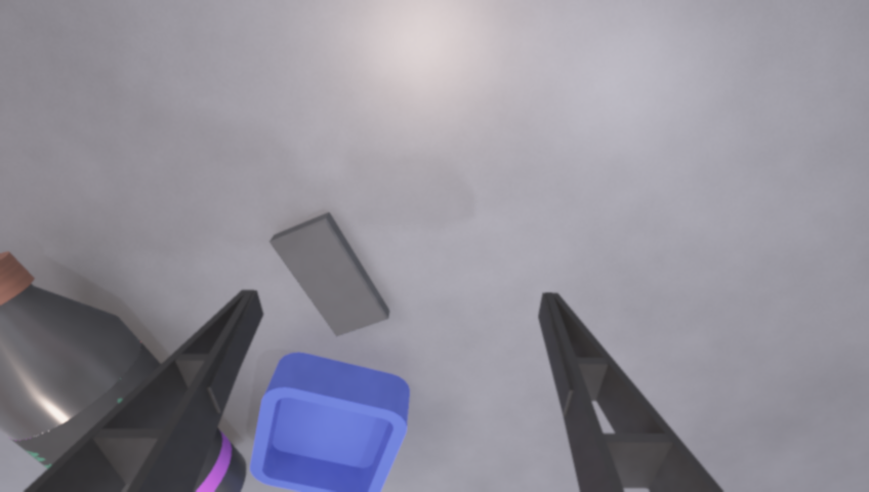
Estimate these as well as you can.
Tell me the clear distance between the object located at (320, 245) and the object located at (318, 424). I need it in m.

0.021 m

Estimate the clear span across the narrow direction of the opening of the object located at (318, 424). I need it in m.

0.056 m

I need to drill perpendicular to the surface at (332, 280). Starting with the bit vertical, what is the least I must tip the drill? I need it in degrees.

0 deg

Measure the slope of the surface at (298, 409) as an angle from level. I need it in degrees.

0 deg

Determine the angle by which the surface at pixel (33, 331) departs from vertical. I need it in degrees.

25 deg

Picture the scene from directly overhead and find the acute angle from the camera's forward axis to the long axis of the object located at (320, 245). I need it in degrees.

26 deg

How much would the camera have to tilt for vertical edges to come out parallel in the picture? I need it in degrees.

60 deg

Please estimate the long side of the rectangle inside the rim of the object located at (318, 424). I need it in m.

0.064 m

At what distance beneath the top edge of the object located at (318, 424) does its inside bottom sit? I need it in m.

0.016 m

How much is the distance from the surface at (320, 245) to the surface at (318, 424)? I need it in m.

0.111 m

